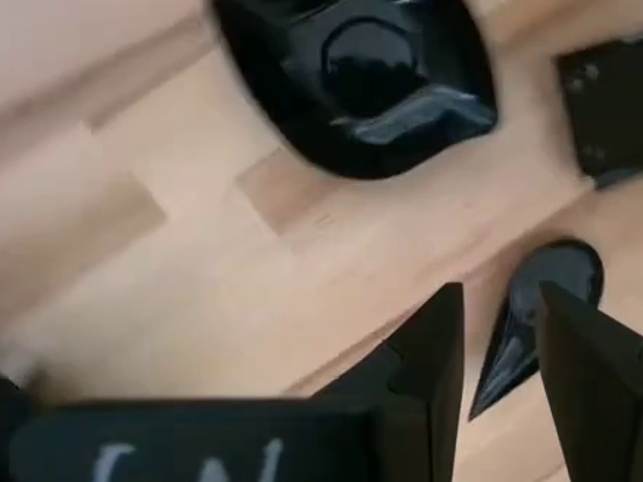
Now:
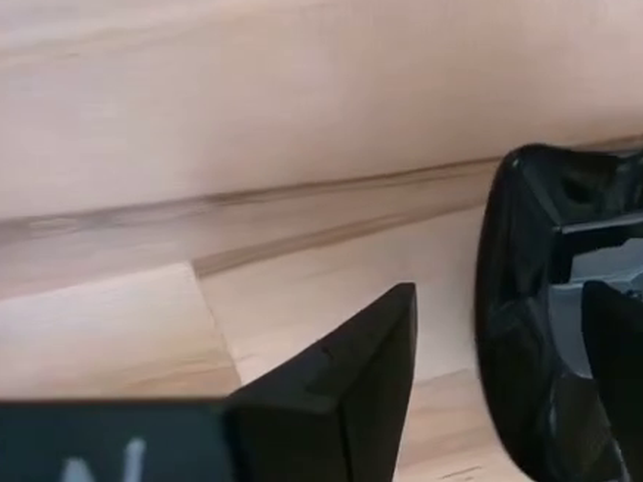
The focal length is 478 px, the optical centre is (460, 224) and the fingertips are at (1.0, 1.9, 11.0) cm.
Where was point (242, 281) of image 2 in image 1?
[122, 126]
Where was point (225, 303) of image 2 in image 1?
[121, 148]
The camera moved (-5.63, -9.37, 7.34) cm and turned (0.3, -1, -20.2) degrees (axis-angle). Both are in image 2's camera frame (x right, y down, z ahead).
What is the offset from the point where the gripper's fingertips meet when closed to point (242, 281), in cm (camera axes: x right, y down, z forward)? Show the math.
Same point in image 1: (122, 126)
Lens distortion: small
With the camera's turn undone = (122, 126) rotated by (-0.3, 1, 20.2) degrees = (188, 22)
Shift in y = 22 - 281 = -259 px
Pixels from centre = 22 - 224 = -202 px
Depth = (focal length * move down - pixels from centre * move ahead) / shift = (478 * (-9.37) - (-202) * 7.34) / (-259) = (-4478.86 - (-1482.68)) / (-259) = -2996.18 / (-259) = 11.6 cm
Right of the camera = (x - centre x) * depth / focal length = (242 - 460) * 11.6 / 478 = -5.3 cm
Down from the camera = (y - centre y) * depth / focal length = (281 - 224) * 11.6 / 478 = 1.4 cm
From the fingertips = (right, down, depth) - fingertips = (-5.3, 1.4, 11.6) - (1.0, 1.9, 11.0) = (-6.3, -0.5, 0.6) cm
Between the fingers? no
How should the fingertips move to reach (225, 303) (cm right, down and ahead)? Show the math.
Same point in image 1: (121, 148)
Lens distortion: small
With the camera's turn undone = (121, 148) rotated by (-0.3, 1, 20.2) degrees = (180, 42)
Shift in y = 42 - 303 = -261 px
Pixels from centre = 42 - 224 = -182 px
Depth = (focal length * move down - pixels from centre * move ahead) / shift = (478 * (-9.37) - (-182) * 7.34) / (-261) = (-4478.86 - (-1335.88)) / (-261) = -3142.98 / (-261) = 12.0 cm
Right of the camera = (x - centre x) * depth / focal length = (225 - 460) * 12.0 / 478 = -5.9 cm
Down from the camera = (y - centre y) * depth / focal length = (303 - 224) * 12.0 / 478 = 2.0 cm
From the fingertips = (right, down, depth) - fingertips = (-5.9, 2.0, 12.0) - (1.0, 1.9, 11.0) = (-6.9, 0.1, 1.0) cm
Between the fingers? no
